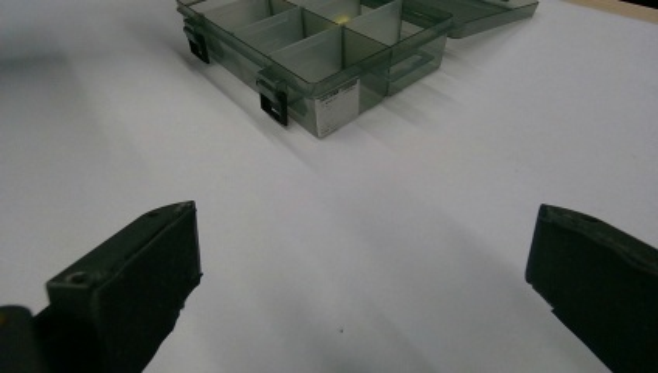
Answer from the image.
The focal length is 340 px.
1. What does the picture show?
An open plastic box with compartments sits on a plain white surface, with two dark gripper fingers in the foreground.
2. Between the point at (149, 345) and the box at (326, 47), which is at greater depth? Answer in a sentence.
Checking the point at (149, 345) against the box at (326, 47), the farther from the camera turns out to be the box at (326, 47).
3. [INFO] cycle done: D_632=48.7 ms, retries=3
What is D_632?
48.7 ms
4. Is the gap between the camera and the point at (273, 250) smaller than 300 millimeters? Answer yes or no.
Yes
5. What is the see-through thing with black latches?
It is a plastic compartment box.
